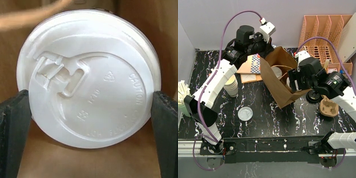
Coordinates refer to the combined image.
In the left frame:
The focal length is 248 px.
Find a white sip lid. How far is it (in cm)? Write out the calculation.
Pixel: (89, 76)
Edge pixels: (60, 13), (120, 141)
Size in the image = sqrt((120 - 60)**2 + (141 - 13)**2) = 141 px
Real size ~ 8.5 cm
Depth = focal length * real size / size in the image = 248 * 8.5 / 141 = 15.0 cm
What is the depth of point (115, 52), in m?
0.14
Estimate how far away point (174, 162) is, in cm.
10.3
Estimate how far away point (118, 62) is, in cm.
13.9
